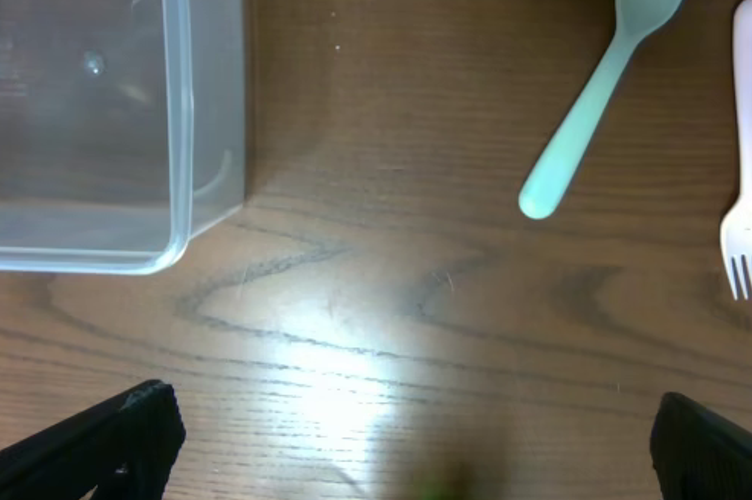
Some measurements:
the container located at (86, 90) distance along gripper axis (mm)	217
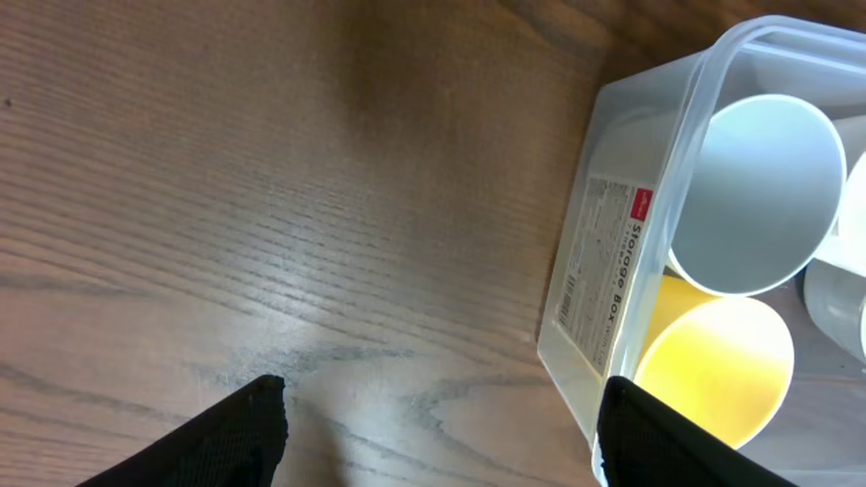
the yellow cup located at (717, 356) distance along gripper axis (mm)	87
